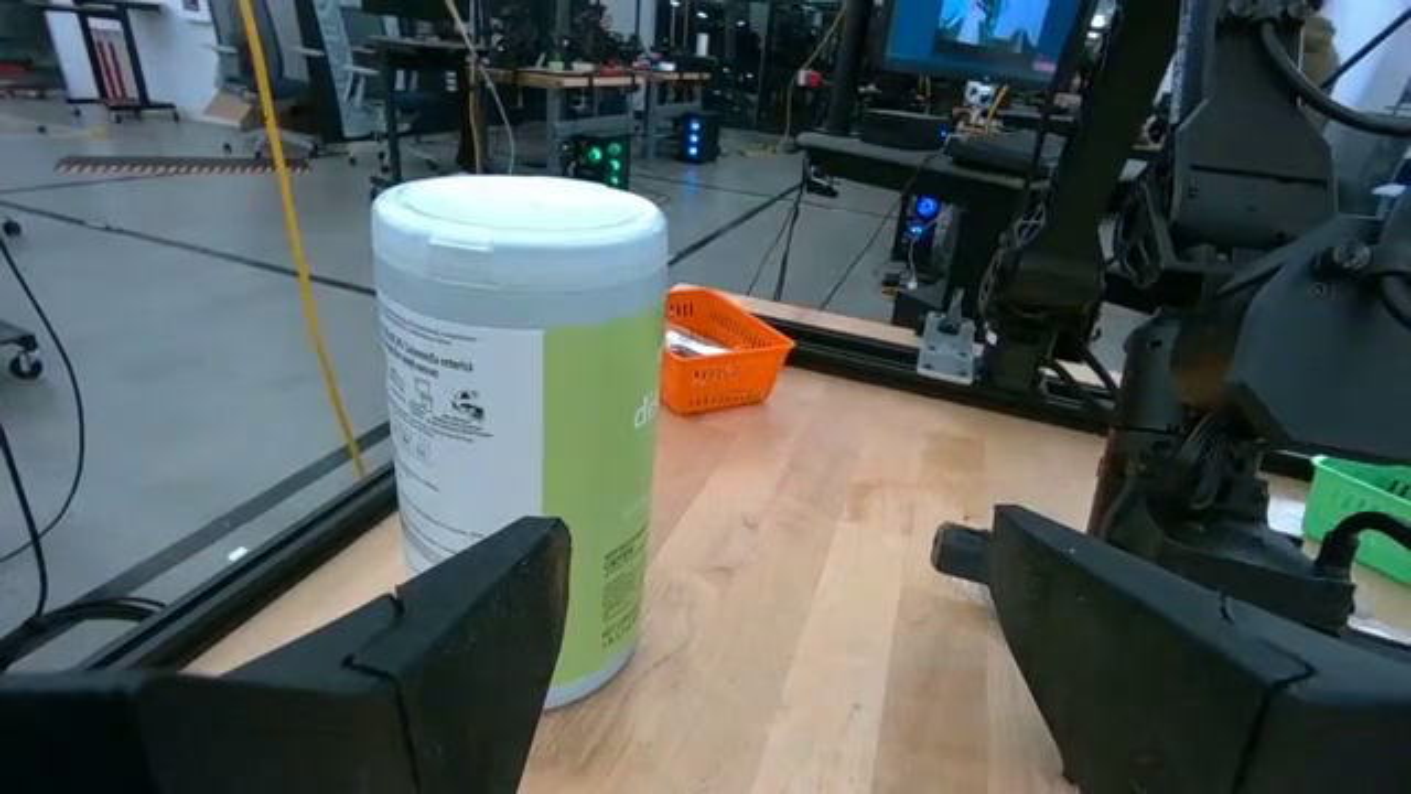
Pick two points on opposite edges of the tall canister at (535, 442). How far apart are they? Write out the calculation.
True size: about 9.9 cm
Edge pixels: (393, 442), (653, 442)
Apparent size = 653 - 393 = 260 px
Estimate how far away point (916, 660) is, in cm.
36.7
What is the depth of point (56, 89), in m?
5.735
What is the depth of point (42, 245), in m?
3.166
